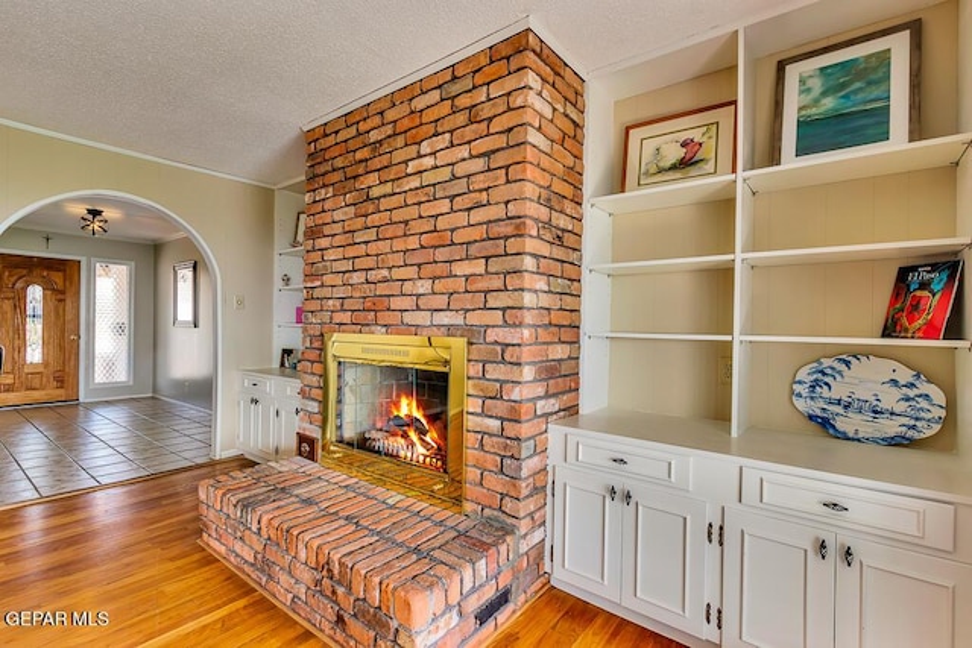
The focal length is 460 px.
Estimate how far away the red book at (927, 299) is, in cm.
172.7
